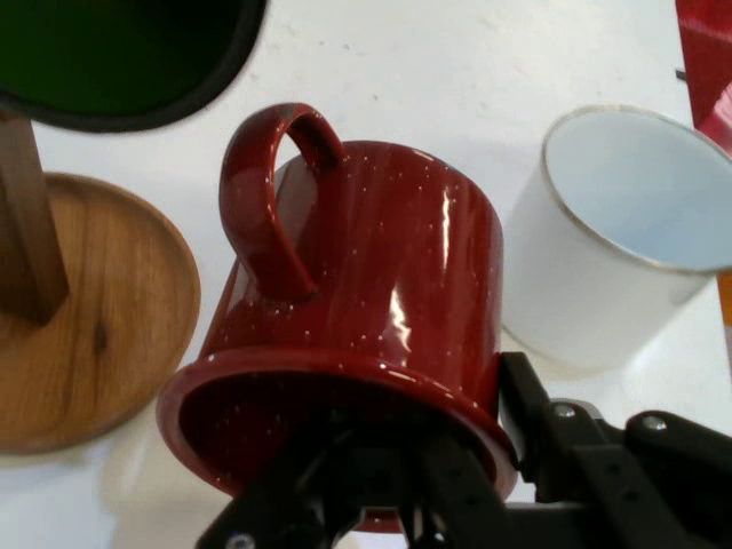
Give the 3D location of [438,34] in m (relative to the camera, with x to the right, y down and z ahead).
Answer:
(0.055, -0.182, 0.530)

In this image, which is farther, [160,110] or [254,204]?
[160,110]

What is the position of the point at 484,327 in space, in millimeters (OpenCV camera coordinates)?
(27, 13, 162)

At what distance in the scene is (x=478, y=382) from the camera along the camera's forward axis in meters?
0.149

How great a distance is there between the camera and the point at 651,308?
317 mm

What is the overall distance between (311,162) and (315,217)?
0.019 metres

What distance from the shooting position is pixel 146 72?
155 mm

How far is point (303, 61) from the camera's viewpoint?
481 millimetres

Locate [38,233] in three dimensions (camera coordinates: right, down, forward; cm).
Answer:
(-12.3, -1.5, 26.3)

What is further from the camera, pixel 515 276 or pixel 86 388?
pixel 515 276

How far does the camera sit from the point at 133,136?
1.341 feet

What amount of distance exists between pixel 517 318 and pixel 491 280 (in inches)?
7.76

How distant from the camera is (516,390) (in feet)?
0.506

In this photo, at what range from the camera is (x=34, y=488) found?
28.7 cm

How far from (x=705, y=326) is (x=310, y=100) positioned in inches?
11.08

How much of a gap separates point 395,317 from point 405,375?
14mm

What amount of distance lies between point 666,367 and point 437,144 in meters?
0.195

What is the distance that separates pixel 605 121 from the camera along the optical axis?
35.2 cm

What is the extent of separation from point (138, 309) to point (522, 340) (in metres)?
0.196

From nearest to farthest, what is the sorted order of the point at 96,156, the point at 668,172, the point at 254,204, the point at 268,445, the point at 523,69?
the point at 254,204, the point at 268,445, the point at 668,172, the point at 96,156, the point at 523,69

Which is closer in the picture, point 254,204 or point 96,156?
point 254,204

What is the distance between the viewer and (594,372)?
37.4 cm

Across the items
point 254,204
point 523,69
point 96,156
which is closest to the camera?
point 254,204
